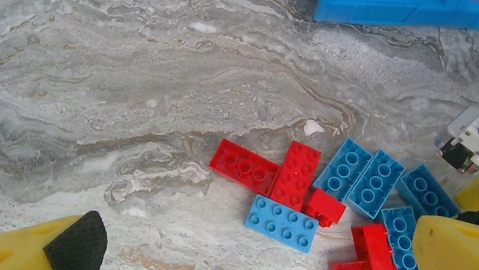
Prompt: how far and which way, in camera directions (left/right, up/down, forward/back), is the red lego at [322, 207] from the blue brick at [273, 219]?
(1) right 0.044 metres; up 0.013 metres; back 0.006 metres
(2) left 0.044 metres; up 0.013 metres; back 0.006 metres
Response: 1

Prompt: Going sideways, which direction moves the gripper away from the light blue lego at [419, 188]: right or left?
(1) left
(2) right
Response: 1

